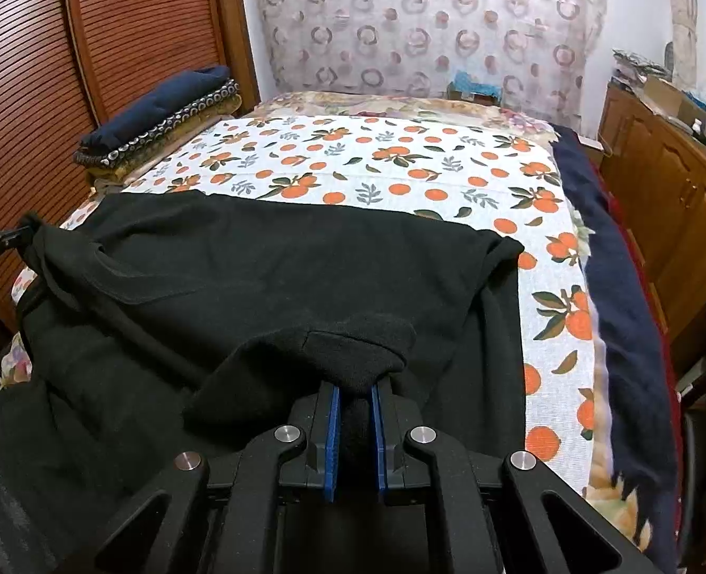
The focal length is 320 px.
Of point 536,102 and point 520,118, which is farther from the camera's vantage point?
point 536,102

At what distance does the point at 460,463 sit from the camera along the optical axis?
0.208 ft

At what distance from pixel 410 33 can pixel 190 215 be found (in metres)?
2.00

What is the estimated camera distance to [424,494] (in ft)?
0.20

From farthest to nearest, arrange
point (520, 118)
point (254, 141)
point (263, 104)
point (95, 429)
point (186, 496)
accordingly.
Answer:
point (263, 104), point (520, 118), point (254, 141), point (95, 429), point (186, 496)

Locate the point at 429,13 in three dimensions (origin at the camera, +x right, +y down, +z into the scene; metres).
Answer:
(0.443, -1.604, 1.379)

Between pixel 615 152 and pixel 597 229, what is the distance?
1.32m

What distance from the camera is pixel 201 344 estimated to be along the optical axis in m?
0.14

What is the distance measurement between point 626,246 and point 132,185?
950mm

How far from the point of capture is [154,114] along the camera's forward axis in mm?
346

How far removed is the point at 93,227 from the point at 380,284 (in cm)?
27.8

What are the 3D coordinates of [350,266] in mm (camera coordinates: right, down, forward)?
(-1, -11, 186)

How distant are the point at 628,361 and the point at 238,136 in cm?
69.9

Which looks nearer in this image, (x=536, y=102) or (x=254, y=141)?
(x=254, y=141)

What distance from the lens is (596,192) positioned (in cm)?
71.3

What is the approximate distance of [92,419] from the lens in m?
0.12

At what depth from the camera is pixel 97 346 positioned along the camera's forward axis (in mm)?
153

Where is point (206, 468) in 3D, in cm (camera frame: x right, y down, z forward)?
(-3.4, 4.1, 6.1)

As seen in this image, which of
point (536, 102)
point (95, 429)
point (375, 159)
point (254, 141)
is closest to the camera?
point (95, 429)

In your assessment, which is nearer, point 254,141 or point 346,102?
point 254,141

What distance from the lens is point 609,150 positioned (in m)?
1.38

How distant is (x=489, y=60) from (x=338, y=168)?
6.180 ft

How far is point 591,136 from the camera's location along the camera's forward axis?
1.53 meters
